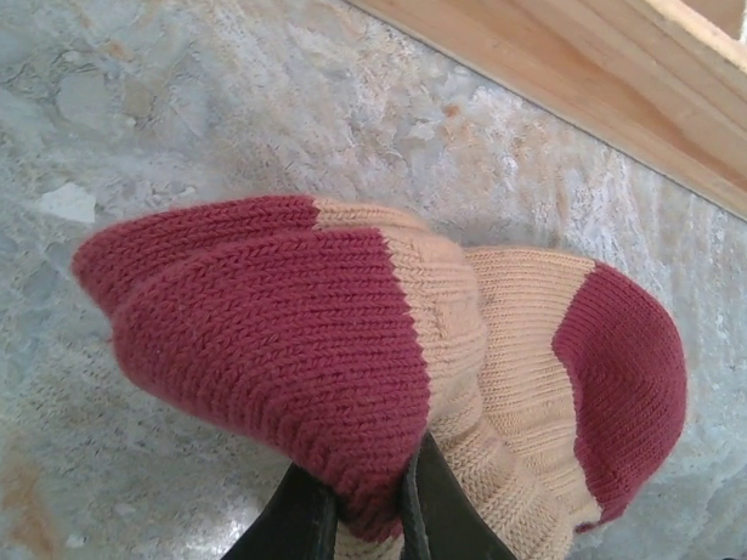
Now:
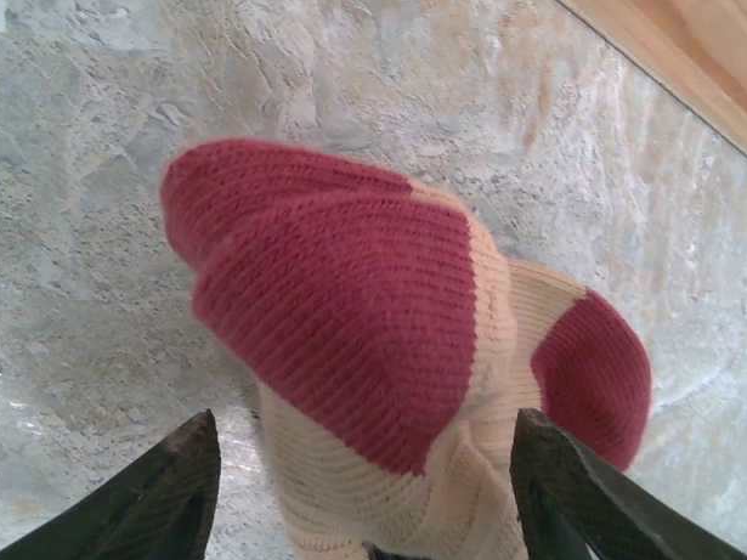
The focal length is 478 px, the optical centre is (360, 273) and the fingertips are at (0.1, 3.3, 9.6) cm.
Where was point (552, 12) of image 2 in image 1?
[557, 129]
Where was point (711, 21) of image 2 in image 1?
[704, 128]
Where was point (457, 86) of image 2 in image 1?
[483, 206]
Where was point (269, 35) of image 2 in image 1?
[315, 189]
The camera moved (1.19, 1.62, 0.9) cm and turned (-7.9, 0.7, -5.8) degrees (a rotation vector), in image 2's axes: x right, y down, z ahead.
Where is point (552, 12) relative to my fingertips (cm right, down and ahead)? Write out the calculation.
Same point in image 1: (557, 129)
Lens distortion: small
Without the rotation = (557, 129) rotated by (7.9, -0.7, 5.8) degrees = (577, 76)
Shift in y = 76 - 12 = 64 px
Pixels from centre = 76 - 273 = -197 px
Depth = (focal length * move down - pixels from centre * move ahead) / shift = (478 * 1.62 - (-197) * 0.9) / 64 = (774.36 - (-177.3)) / 64 = 951.66 / 64 = 14.9 cm
Right of the camera = (x - centre x) * depth / focal length = (552 - 360) * 14.9 / 478 = 6.0 cm
Down from the camera = (y - centre y) * depth / focal length = (12 - 273) * 14.9 / 478 = -8.1 cm
Offset = (right, down, depth) - fingertips = (6.0, -8.1, 14.9) - (0.1, 3.3, 9.6) = (5.9, -11.4, 5.3) cm
Between the fingers? no
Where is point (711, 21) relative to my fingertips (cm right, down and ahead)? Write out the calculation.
Same point in image 1: (704, 128)
Lens distortion: small
Without the rotation = (704, 128) rotated by (7.9, -0.7, 5.8) degrees = (728, 92)
Shift in y = 92 - 21 = 71 px
Pixels from centre = 92 - 273 = -181 px
Depth = (focal length * move down - pixels from centre * move ahead) / shift = (478 * 1.62 - (-181) * 0.9) / 71 = (774.36 - (-162.9)) / 71 = 937.26 / 71 = 13.2 cm
Right of the camera ~ 9.8 cm
Down from the camera ~ -7.1 cm
Offset = (right, down, depth) - fingertips = (9.8, -7.1, 13.2) - (0.1, 3.3, 9.6) = (9.7, -10.4, 3.6) cm
Between the fingers? no
